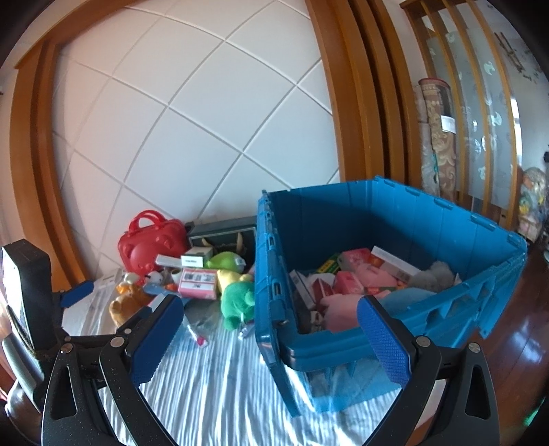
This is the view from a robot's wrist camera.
What's the camera's distance to the grey plush at (x=432, y=274)?
A) 0.44 m
B) 0.31 m
B
From where the camera stands, is the blue crate at (x=343, y=347) or the spot at (x=221, y=83) closer?
A) the blue crate at (x=343, y=347)
B) the spot at (x=221, y=83)
A
What distance separates the spot at (x=115, y=163) from the camera?
A) 0.77 m
B) 0.39 m
C) 0.20 m
D) 1.52 m
A
For this image, is the camera closer to the spot at (x=246, y=105) or not, when compared with the spot at (x=225, y=268)?
A) No
B) Yes
A
Tell me if the spot at (x=188, y=145) is nearer to the camera than 0.56 m.
A) Yes
B) No
B
Checking: how far is the spot at (x=430, y=180) from my camera right now?
A) 0.45 m
B) 0.89 m
B
Next, the distance between the blue crate at (x=343, y=347) and the spot at (x=188, y=145).
A) 0.93 m
B) 0.47 m
C) 0.23 m
A
